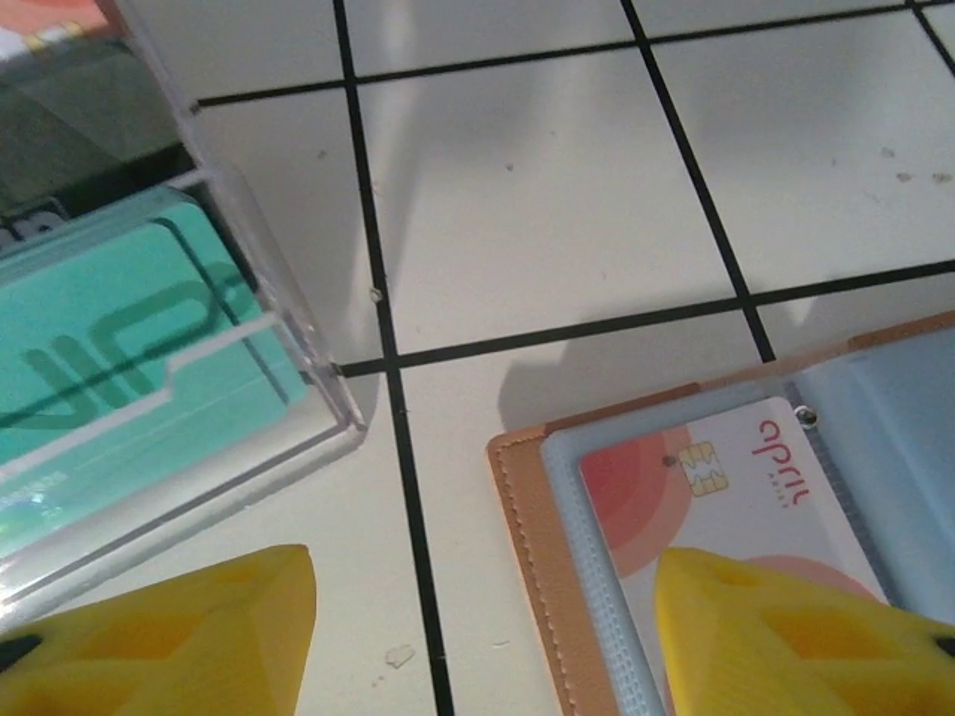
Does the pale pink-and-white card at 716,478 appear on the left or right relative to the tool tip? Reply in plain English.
Right, I think.
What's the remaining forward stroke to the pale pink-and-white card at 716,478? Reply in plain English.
Approximately 43mm.
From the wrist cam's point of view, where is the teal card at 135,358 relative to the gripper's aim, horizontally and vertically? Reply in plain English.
The move is 71mm to the left and 19mm up.
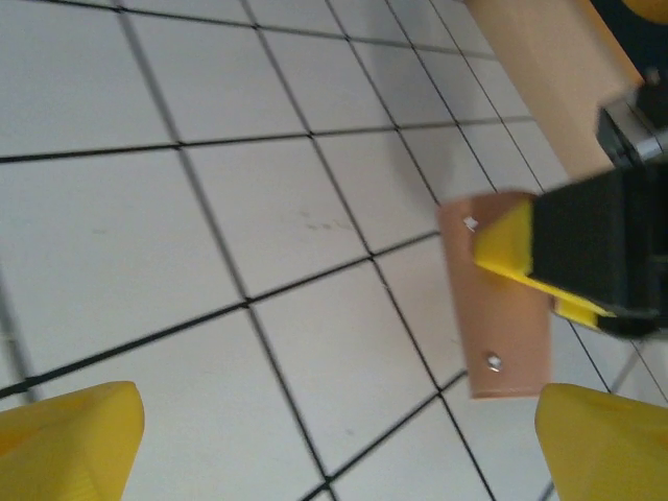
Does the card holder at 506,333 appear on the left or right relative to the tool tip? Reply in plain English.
Right, I think.
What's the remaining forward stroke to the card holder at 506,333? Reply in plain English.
Approximately 89mm.
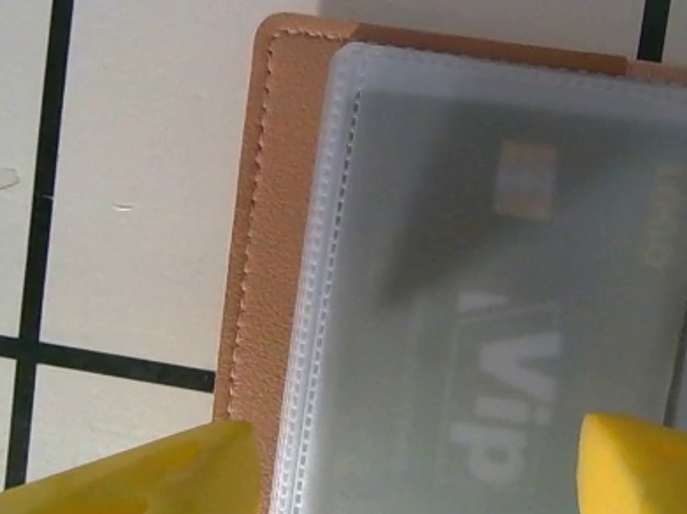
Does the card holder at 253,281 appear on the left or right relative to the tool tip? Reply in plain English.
Left, I think.
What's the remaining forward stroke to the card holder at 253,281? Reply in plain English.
Approximately 29mm.
